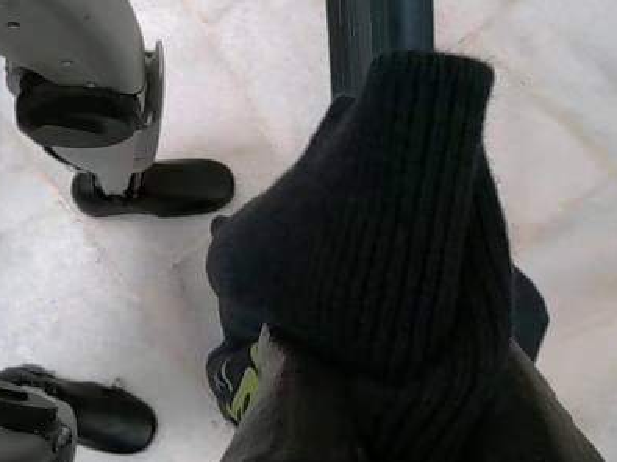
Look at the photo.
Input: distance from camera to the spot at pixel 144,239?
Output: 732 mm
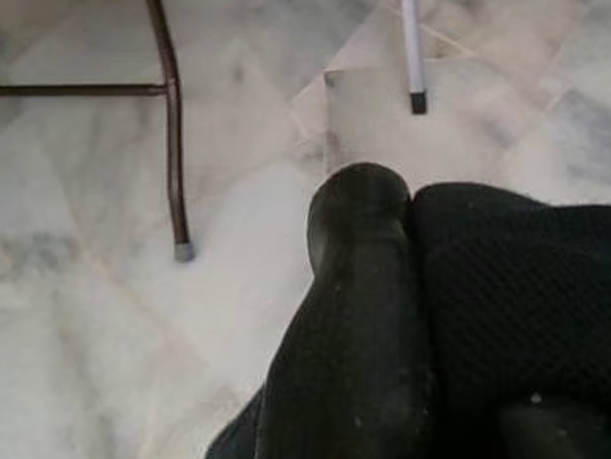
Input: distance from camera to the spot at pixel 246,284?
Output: 846 mm
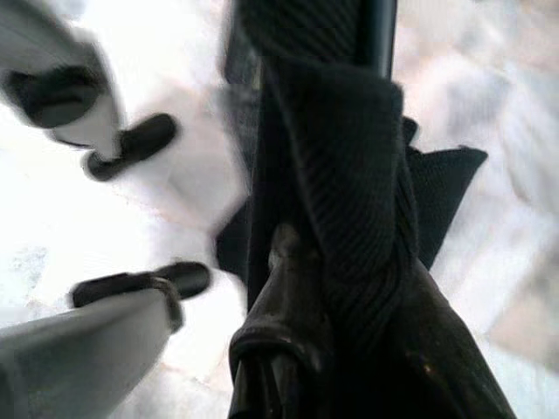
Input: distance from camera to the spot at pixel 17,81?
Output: 310 mm
